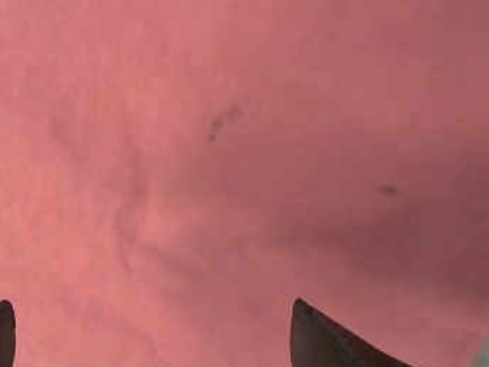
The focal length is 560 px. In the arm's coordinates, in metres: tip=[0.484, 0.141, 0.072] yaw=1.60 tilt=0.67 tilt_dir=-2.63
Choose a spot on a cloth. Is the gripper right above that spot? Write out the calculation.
Cloth: at (147, 126)
Where the gripper would land: (206, 259)
Offset right in the image: about -0.021 m
Offset up in the image: about 0.045 m
Image right, in the arm's axes = (cos(yaw), sin(yaw)) = (cos(1.60), sin(1.60)) = (-0.029, 1.000)
Image up, in the arm's axes = (-sin(yaw), cos(yaw)) = (-1.000, -0.029)
Move = offset right * image right + offset up * image up = -0.021 * (-0.029, 1.000) + 0.045 * (-1.000, -0.029) = (-0.044, -0.022) m
Goal = tip + move = (0.484, 0.141) + (-0.044, -0.022) = (0.440, 0.119) m
Length of the move = sqrt((-0.044)^2 + (-0.022)^2) = 0.049 m
Lined up (within 0.02 m)? 0.049 >= 0.02, so no
